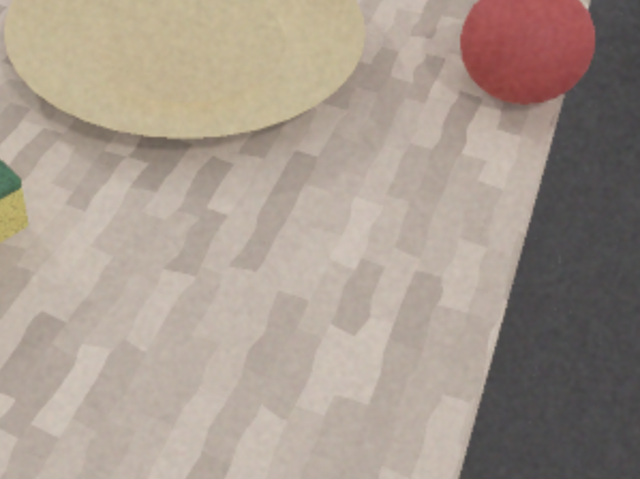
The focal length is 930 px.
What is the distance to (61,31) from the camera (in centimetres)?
55.0

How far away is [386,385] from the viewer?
417 millimetres

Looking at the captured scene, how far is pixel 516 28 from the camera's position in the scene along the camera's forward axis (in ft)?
1.67

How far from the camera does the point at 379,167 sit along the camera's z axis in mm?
509

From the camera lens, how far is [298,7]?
0.59 m
